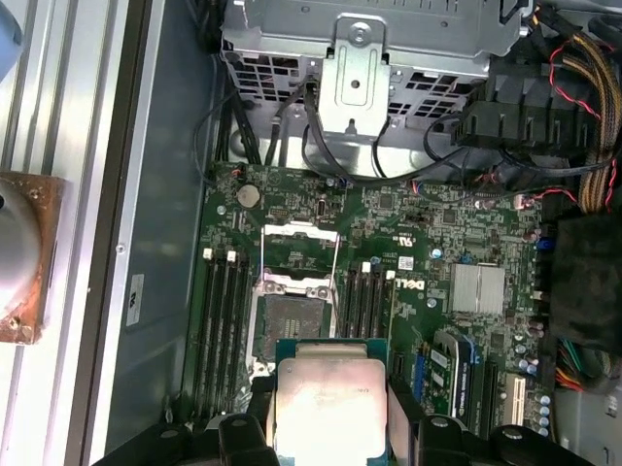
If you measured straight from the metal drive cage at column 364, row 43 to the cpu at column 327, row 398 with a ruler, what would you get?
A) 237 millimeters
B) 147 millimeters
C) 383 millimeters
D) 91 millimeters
A
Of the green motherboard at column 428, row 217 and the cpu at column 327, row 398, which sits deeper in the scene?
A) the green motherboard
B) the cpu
A
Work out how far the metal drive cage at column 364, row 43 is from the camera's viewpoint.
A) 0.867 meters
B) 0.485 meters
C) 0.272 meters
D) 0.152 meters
C
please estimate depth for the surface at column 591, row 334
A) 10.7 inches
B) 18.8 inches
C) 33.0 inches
A
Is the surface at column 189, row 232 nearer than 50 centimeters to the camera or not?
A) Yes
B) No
A
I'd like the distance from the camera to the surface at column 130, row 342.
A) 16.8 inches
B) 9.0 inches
B
